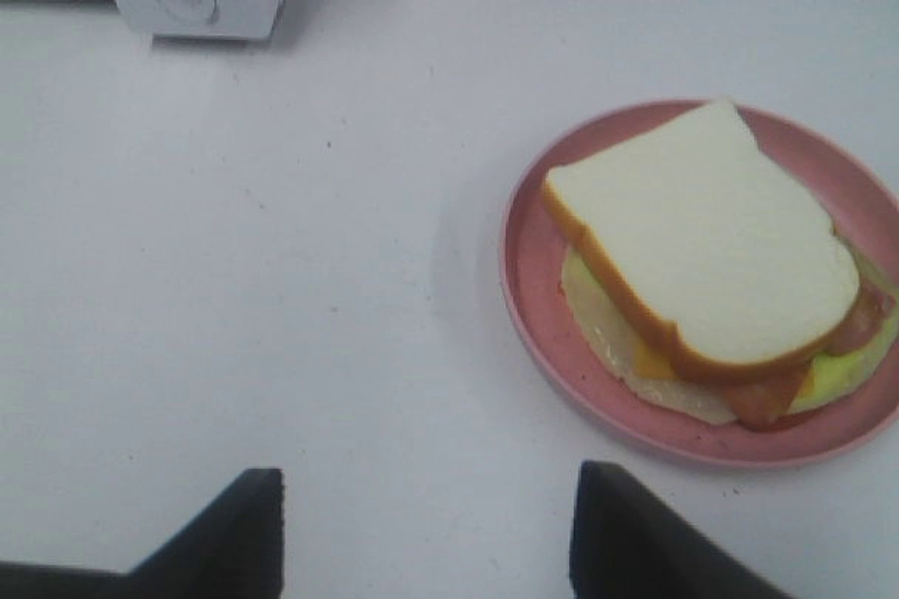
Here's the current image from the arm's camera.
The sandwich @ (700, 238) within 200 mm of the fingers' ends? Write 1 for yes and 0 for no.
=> 0
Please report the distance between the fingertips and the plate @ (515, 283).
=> 264 mm, roughly.
